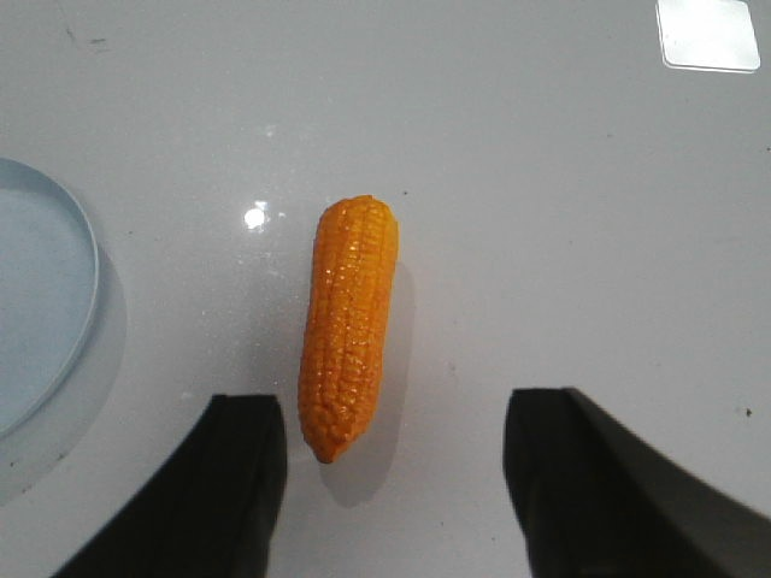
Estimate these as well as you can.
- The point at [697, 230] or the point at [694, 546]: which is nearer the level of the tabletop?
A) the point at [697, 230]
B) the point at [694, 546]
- A
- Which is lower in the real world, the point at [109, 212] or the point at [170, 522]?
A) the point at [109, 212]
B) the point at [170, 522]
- A
